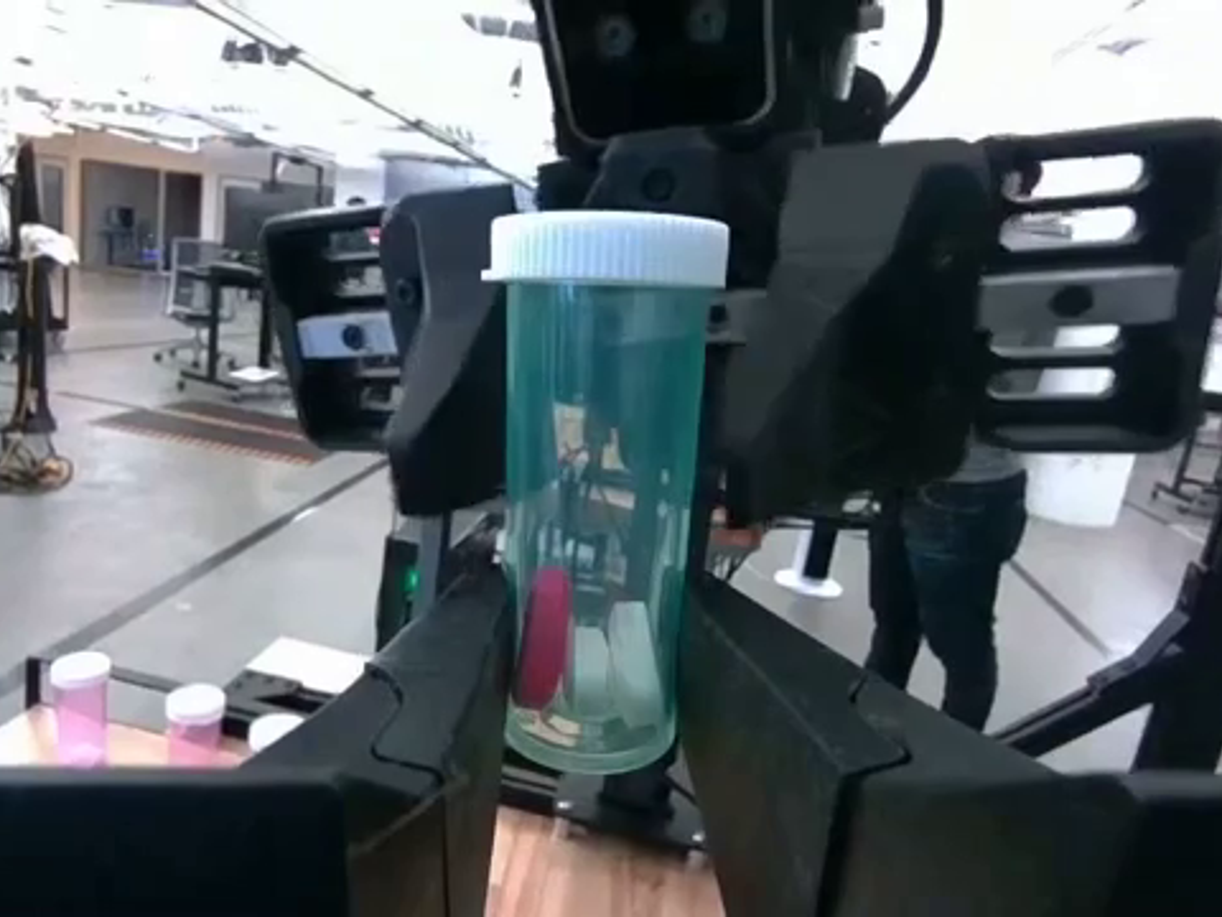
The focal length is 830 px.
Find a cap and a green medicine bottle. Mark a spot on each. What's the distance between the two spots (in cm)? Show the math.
Cap: at (563, 245), depth ≈ 8.6 cm
Green medicine bottle: at (609, 276), depth ≈ 8.6 cm
Gap in the image plane ≈ 0.6 cm
Depth gap = 8.6 - 8.6 = 0.0 cm
Distance = sqrt(gap in the image plane^2 + depth gap^2) = sqrt(0.6^2 + 0.0^2) = 0.6 cm
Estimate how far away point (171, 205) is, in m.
5.464
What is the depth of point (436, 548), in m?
1.735
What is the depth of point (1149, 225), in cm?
14.1
